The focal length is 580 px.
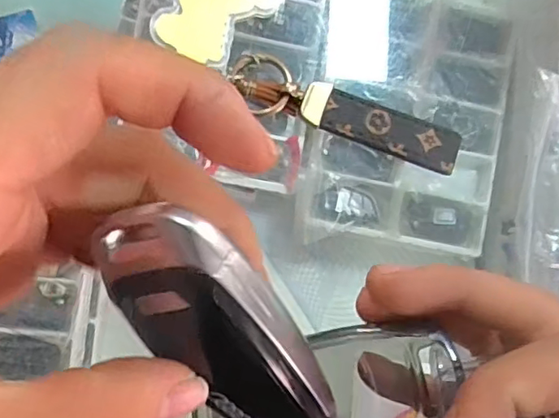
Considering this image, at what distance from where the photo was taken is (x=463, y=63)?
564 millimetres

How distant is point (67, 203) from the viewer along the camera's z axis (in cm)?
11.3

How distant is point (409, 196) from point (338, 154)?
76mm

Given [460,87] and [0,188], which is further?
[460,87]

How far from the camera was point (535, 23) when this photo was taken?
55.1 cm

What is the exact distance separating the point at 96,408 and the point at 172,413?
0.02 m

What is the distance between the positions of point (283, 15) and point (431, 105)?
0.16 metres

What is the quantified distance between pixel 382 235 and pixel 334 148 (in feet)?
0.30

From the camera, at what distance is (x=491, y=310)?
0.505 feet

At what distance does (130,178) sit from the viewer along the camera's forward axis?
0.388 feet

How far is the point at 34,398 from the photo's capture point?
98 mm

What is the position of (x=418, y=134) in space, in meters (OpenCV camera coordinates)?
(0.070, -0.037, 0.293)

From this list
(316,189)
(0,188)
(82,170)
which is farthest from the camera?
(316,189)

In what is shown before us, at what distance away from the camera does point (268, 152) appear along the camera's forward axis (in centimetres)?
11.3

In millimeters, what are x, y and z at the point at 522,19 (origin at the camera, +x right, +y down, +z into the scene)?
(232, -181, 566)

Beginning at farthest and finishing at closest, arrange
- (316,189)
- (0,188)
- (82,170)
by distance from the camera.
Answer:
(316,189) > (82,170) > (0,188)

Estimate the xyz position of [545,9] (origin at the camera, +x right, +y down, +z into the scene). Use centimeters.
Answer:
(24.3, -18.3, 54.3)

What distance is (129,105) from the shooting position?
3.89 inches

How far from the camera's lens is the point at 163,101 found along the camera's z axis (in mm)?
102

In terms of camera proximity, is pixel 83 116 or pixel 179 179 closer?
pixel 83 116

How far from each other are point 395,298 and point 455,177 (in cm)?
40.6

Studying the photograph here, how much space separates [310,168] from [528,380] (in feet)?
1.32

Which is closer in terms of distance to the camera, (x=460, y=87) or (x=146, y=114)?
(x=146, y=114)
